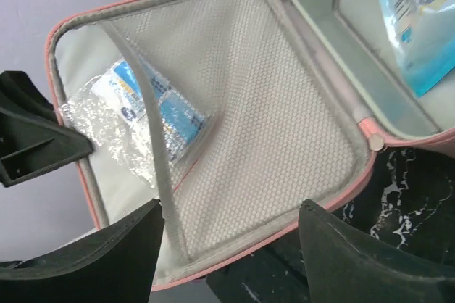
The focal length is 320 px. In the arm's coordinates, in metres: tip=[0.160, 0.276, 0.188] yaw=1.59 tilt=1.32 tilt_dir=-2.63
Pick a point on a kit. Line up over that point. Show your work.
Kit: pixel (274, 59)
Spot straight below the gripper: (428, 205)
Error right in the picture ≈ -0.041 m
Error up in the picture ≈ 0.109 m
Picture right, in the arm's axes = (cos(yaw), sin(yaw)) = (cos(1.59), sin(1.59)) = (-0.019, 1.000)
Picture up, in the arm's axes = (-sin(yaw), cos(yaw)) = (-1.000, -0.019)
Move = error right * picture right + error up * picture up = -0.041 * (-0.019, 1.000) + 0.109 * (-1.000, -0.019) = (-0.108, -0.043) m
New position = tip + move = (0.160, 0.276) + (-0.108, -0.043) = (0.052, 0.233) m
Length of the move = sqrt((-0.108)^2 + (-0.043)^2) = 0.116 m
Already lined up (within 0.02 m)? 0.116 >= 0.02, so no
